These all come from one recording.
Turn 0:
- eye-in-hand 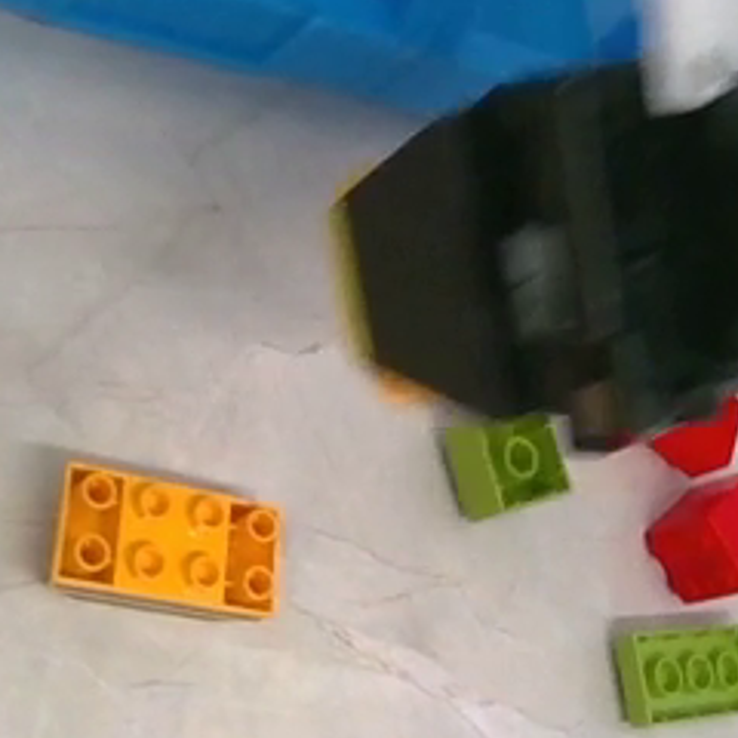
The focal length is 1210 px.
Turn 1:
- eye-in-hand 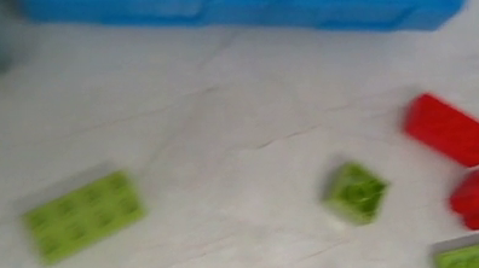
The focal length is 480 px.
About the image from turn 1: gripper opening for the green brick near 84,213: 3 cm.
